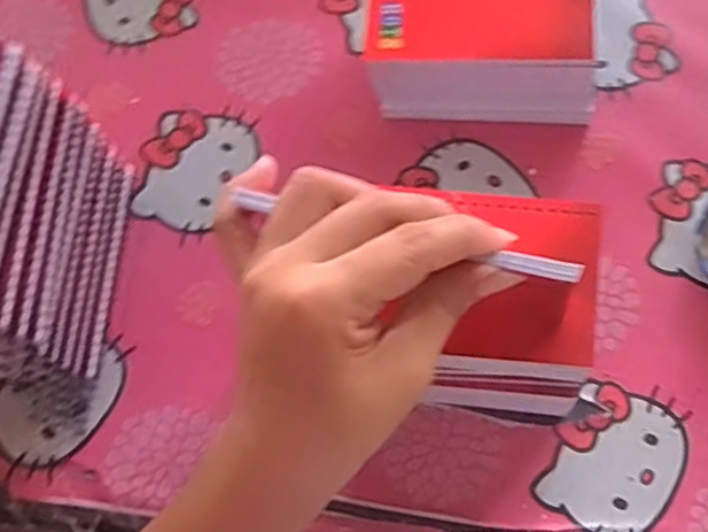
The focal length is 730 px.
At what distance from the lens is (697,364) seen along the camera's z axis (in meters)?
0.386

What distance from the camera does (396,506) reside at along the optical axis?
39.4cm

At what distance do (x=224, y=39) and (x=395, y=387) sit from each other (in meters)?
0.340

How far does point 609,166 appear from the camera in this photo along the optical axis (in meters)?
0.435

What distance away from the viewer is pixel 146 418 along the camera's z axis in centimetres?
43.9

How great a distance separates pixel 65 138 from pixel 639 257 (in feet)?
1.052

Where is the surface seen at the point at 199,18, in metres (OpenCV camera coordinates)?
(-0.098, -0.165, 0.522)

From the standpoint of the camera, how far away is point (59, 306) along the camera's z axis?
0.415m

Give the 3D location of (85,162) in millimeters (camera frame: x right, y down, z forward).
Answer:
(-141, -56, 437)

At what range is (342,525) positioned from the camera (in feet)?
1.299

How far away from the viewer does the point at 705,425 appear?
37.3 centimetres

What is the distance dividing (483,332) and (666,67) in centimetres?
24.5

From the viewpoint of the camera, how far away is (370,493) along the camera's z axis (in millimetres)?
400

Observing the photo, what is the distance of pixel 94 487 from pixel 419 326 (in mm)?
259

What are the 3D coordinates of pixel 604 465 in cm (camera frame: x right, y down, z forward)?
(13.7, 10.9, 37.9)

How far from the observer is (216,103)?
49.7 cm

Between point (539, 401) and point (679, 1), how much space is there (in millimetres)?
282

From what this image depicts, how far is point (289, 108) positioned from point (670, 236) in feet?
0.829
